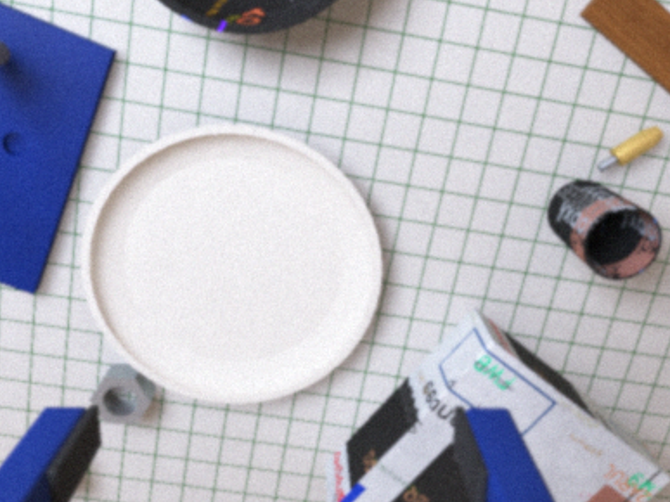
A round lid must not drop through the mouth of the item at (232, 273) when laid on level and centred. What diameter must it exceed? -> 16.3 cm
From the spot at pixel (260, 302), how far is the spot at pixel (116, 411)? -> 11.4 cm
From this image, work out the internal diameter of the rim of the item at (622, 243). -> 3.8 cm
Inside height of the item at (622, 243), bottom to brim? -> 5.0 cm
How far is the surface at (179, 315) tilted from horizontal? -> 0 degrees
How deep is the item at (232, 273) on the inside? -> 1.3 cm
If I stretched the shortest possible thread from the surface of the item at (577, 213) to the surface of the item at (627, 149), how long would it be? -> 0.7 cm
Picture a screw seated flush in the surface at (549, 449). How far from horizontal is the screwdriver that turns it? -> 90 degrees
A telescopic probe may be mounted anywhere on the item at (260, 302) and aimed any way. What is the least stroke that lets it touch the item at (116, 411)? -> 0.6 cm
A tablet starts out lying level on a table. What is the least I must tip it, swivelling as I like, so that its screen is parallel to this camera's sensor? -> 21 degrees
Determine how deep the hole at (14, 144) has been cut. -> 0.5 cm
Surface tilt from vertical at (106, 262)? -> 63 degrees
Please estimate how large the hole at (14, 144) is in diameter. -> 1.3 cm
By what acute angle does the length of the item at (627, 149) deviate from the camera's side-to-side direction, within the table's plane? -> 34 degrees
